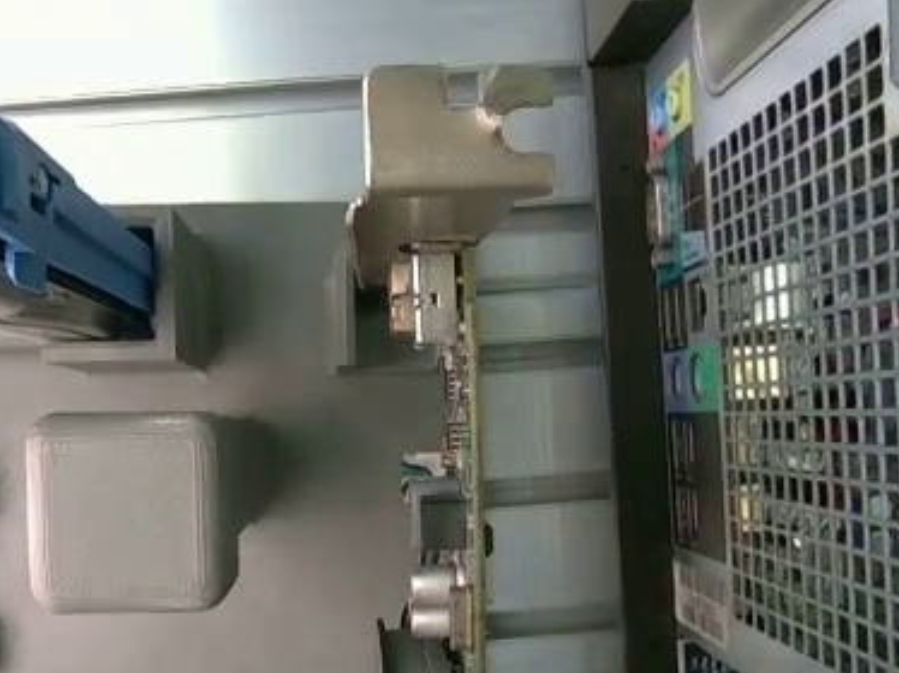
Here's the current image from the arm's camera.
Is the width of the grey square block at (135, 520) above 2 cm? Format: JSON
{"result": true}
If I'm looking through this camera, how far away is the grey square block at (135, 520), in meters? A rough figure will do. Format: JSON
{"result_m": 0.13}
